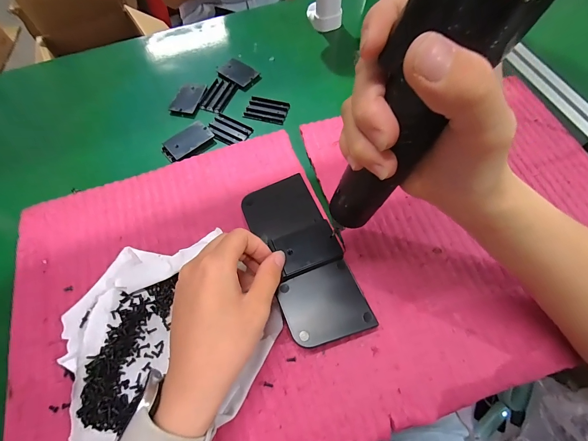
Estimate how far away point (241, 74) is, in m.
0.43
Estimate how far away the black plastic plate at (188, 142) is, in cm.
37.8
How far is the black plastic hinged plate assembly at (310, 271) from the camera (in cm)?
28.3
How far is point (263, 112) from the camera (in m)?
0.40
